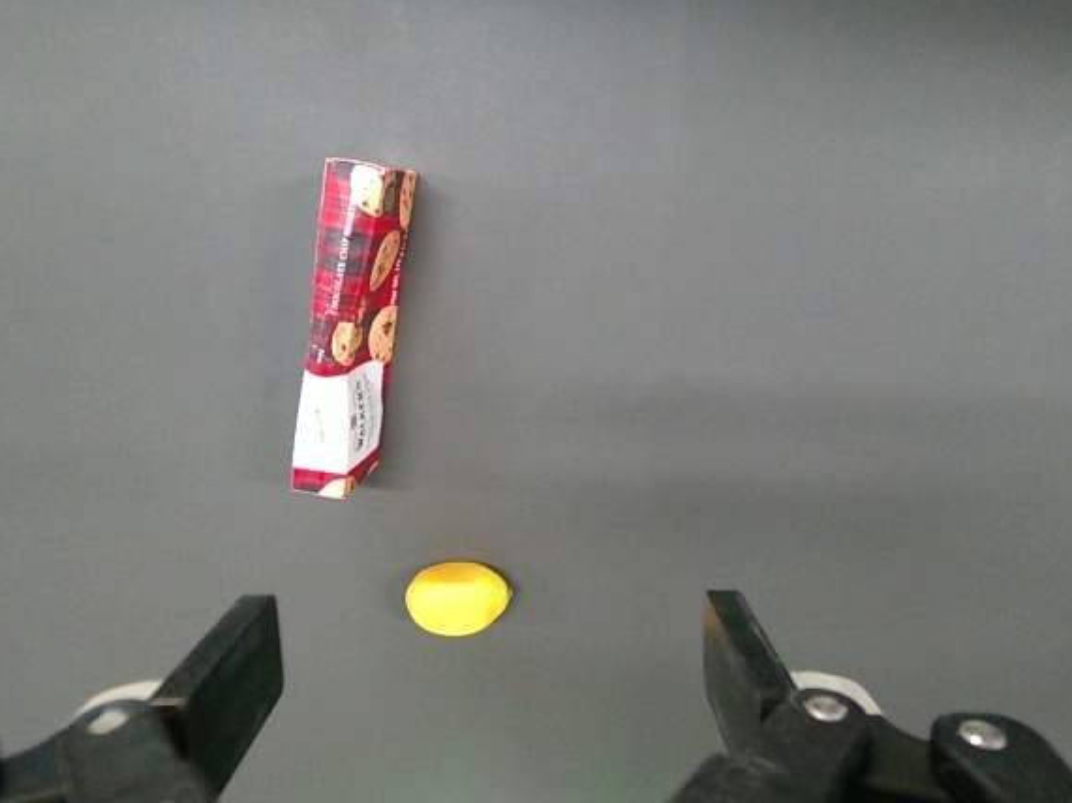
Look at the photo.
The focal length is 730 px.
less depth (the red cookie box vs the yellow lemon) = the red cookie box
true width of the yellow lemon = 2 in
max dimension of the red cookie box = 9 in
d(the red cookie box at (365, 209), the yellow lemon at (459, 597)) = 12 in
